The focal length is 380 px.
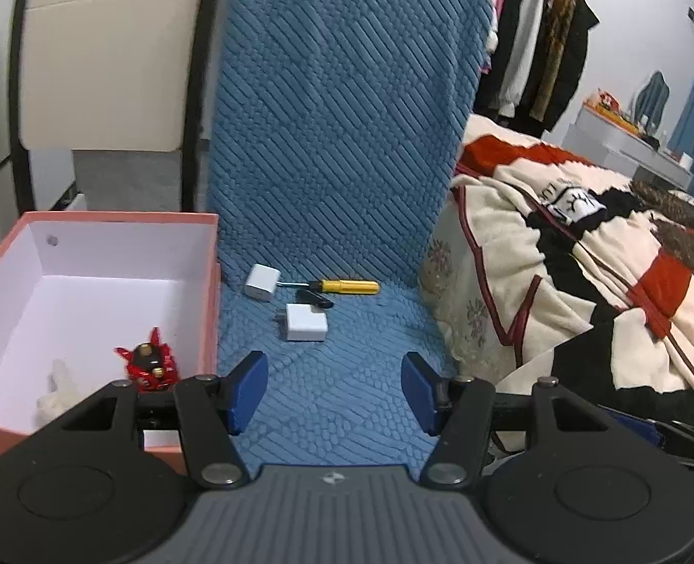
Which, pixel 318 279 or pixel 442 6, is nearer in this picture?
pixel 442 6

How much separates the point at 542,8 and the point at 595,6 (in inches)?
37.79

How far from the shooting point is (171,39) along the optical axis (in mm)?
404

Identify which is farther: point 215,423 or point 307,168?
point 307,168

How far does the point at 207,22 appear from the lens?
399 mm

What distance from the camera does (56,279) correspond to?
482mm

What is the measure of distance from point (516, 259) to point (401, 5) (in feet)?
1.222

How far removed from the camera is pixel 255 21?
0.387 meters

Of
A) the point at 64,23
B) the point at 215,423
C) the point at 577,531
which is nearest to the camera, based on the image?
the point at 577,531

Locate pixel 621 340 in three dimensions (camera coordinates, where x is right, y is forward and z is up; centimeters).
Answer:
(30.3, 34.3, -6.7)

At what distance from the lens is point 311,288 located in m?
0.606

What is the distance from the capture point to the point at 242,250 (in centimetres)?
56.4

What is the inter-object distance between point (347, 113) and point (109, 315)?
431mm

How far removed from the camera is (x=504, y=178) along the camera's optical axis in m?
0.616

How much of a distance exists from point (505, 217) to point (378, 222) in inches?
7.82

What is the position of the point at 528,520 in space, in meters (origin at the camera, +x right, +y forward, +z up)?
(0.029, 0.047, -0.037)

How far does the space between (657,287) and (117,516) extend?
675 millimetres

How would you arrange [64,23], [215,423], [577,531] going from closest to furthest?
[577,531] → [215,423] → [64,23]

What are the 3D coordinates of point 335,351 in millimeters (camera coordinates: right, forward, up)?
(-15, 521, -94)

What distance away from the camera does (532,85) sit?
4.755 feet

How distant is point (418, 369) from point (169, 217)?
0.456 m

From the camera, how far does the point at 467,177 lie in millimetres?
621

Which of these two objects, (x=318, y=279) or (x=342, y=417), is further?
(x=318, y=279)
